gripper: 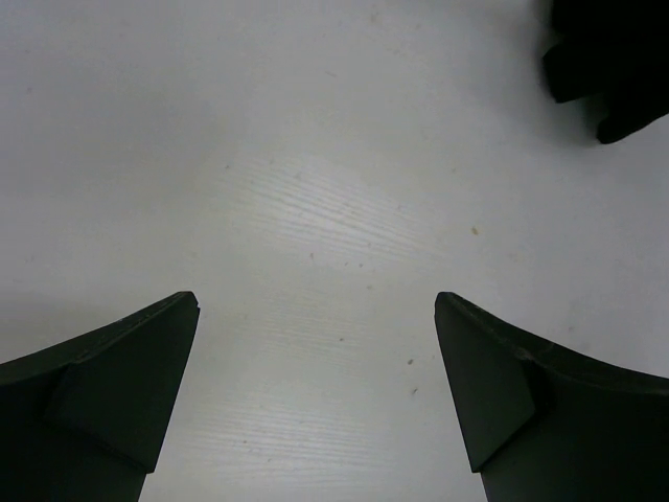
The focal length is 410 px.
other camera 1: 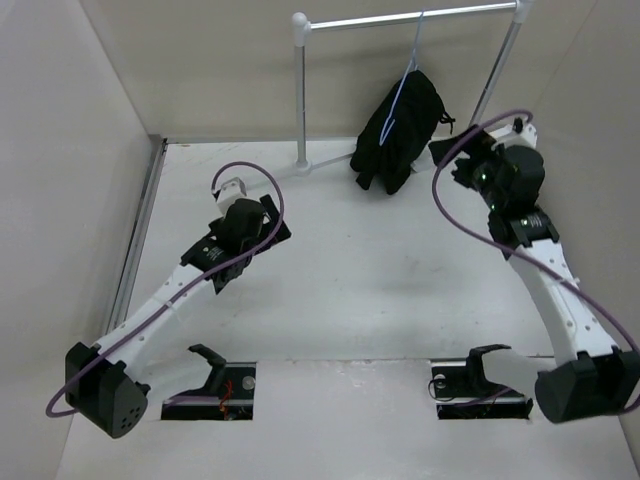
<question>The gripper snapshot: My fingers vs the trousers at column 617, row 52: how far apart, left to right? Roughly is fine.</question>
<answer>right by 25 cm</answer>
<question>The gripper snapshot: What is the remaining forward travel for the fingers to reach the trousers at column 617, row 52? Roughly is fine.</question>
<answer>28 cm</answer>
